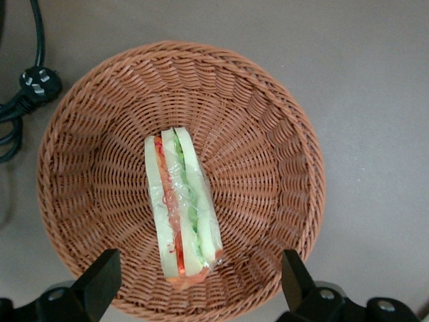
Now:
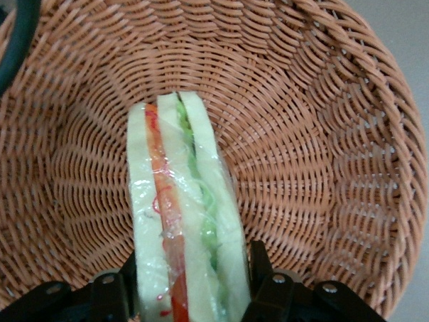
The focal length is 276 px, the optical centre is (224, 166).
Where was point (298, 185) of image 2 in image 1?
[256, 180]
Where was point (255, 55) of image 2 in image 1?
[225, 99]
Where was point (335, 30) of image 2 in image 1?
[268, 94]
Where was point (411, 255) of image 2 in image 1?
[318, 217]
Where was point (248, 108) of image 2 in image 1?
[222, 133]
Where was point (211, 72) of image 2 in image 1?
[197, 111]
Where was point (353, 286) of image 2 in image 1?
[290, 239]
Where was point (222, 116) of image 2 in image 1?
[206, 139]
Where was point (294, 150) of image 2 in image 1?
[252, 158]
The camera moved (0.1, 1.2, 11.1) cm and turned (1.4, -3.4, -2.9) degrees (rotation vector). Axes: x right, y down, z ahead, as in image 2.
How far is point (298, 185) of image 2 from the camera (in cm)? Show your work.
Same point in image 1: (256, 180)
Lens distortion: small
Corrected for the turn = (256, 180) rotated by (-1.4, 3.4, 2.9) degrees = (272, 189)
Disparity in x = 272 - 298 = -26 px
Pixels from centre = 272 - 224 = 48 px
Depth = (focal length · move right - pixels from centre · move ahead) / disparity = (276 · 0.1 - 48 · 11.1) / (-26) = (27.6 - 532.8) / (-26) = -505.2 / (-26) = 19.4 cm
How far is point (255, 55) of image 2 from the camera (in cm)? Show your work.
Same point in image 1: (225, 99)
Lens distortion: small
Corrected for the turn = (225, 99) rotated by (-1.4, 3.4, 2.9) degrees = (245, 107)
Disparity in y = 107 - 55 = 52 px
Pixels from centre = 107 - 166 = -59 px
Depth = (focal length · move down - pixels from centre · move ahead) / disparity = (276 · 1.2 - (-59) · 11.1) / 52 = (331.2 - (-654.9)) / 52 = 986.1 / 52 = 19.0 cm
